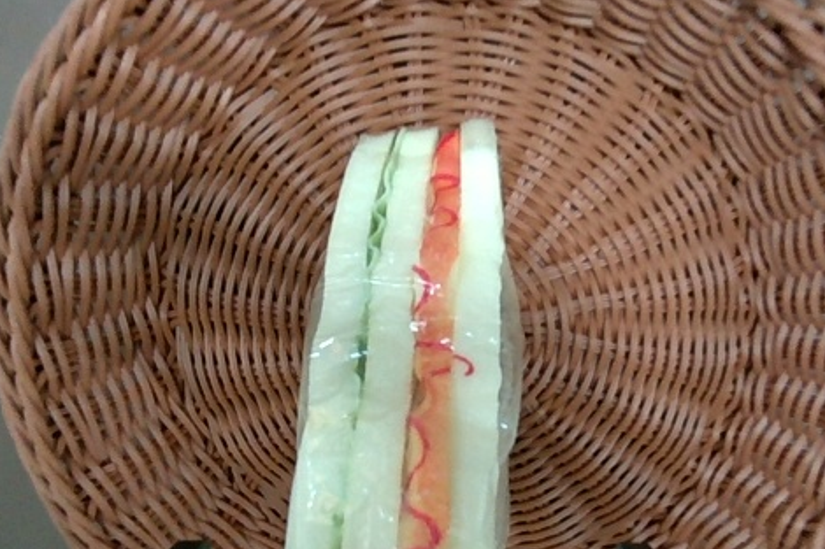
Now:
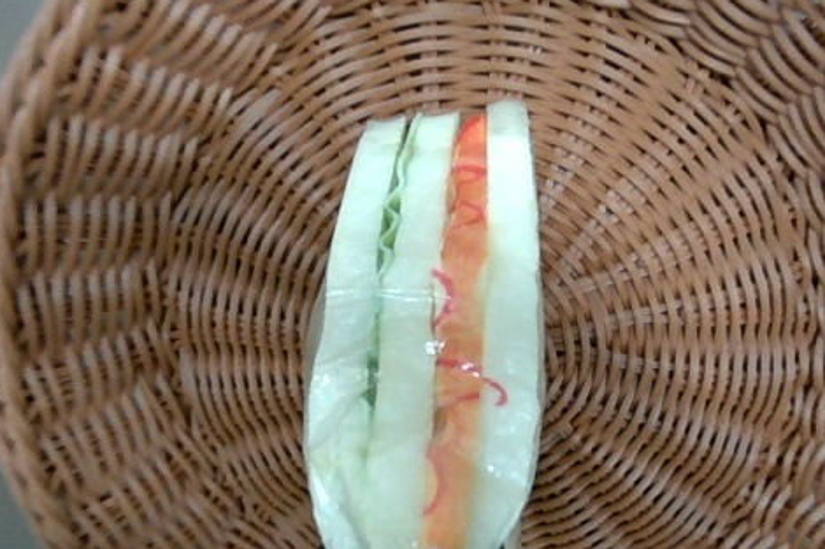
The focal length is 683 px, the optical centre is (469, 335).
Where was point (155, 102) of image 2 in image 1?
[163, 98]
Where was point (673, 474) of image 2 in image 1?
[628, 446]
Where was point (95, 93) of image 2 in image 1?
[110, 88]
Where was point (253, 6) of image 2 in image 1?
[256, 14]
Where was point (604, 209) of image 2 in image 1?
[569, 205]
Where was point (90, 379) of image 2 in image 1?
[94, 353]
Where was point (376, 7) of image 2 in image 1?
[367, 19]
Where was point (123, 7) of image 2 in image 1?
[141, 12]
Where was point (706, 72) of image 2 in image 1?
[660, 86]
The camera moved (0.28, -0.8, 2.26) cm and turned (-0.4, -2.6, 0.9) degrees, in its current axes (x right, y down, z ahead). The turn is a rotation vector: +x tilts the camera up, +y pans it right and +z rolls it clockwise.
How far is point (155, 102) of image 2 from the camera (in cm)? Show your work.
Same point in image 1: (163, 98)
Lens distortion: small
Corrected for the turn = (163, 98) rotated by (0.4, 2.6, -0.9) degrees = (195, 102)
Parallax in x = 195 − 155 = 40 px
Pixels from centre = 195 − 469 = -274 px
Depth = (focal length × move right − pixels from centre × move ahead) / parallax = (683 × 0.28 − (-274) × 2.26) / 40 = (191.24 − (-619.24)) / 40 = 810.48 / 40 = 20.3 cm
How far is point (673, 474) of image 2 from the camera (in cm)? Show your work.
Same point in image 1: (628, 446)
Lens distortion: small
Corrected for the turn = (628, 446) rotated by (0.4, 2.6, -0.9) degrees = (663, 440)
Parallax in y = 440 − 474 = -34 px
Pixels from centre = 440 − 335 = 105 px
Depth = (focal length × move down − pixels from centre × move ahead) / parallax = (683 × (-0.8) − 105 × 2.26) / (-34) = (-546.4 − 237.3) / (-34) = -783.7 / (-34) = 23.1 cm
